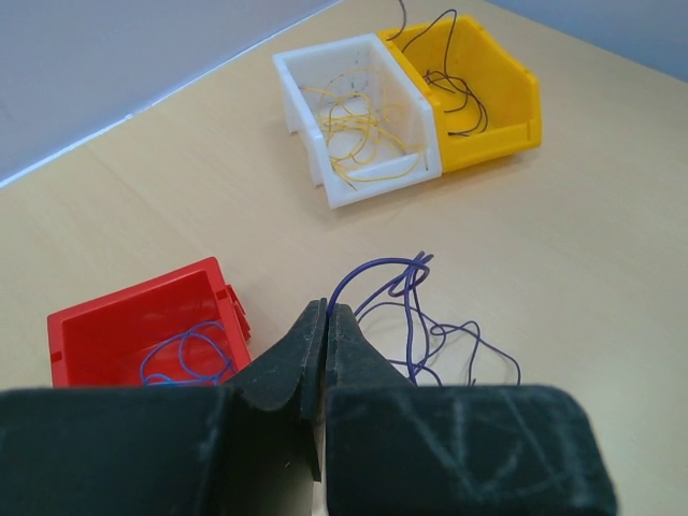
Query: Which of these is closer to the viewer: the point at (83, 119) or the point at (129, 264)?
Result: The point at (129, 264)
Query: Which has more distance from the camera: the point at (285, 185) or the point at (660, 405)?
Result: The point at (285, 185)
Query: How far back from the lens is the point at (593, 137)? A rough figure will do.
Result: 19 in
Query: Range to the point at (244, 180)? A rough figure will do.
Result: 18 in
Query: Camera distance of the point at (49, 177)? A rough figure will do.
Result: 18 in
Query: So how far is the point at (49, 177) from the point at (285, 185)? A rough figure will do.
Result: 10 in
